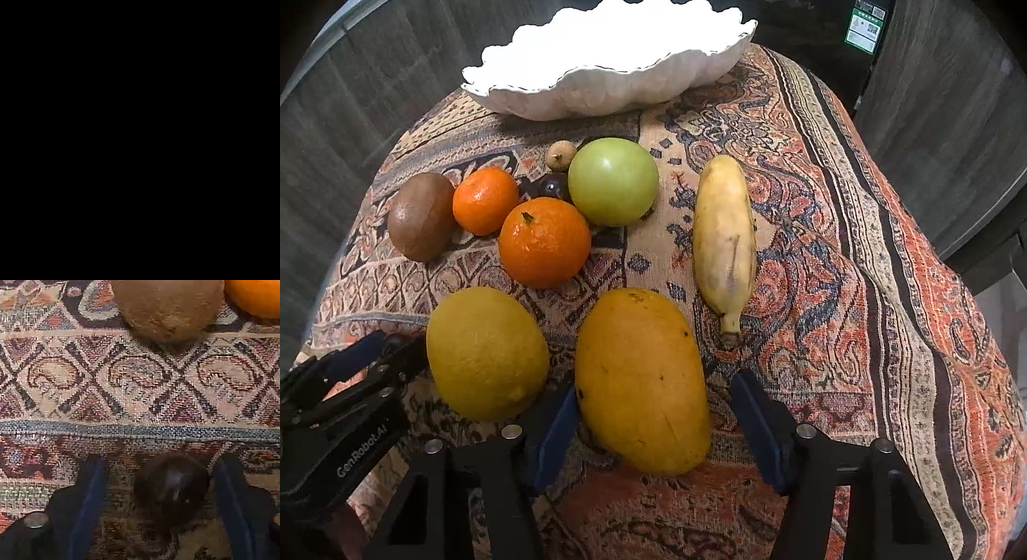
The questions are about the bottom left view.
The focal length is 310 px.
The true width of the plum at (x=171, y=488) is 1.1 in.
